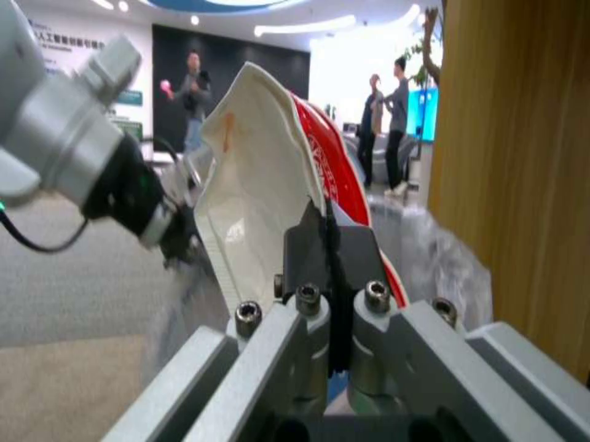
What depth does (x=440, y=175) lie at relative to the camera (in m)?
0.445

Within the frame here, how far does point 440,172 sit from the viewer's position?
44.3 cm

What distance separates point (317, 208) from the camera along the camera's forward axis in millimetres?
138
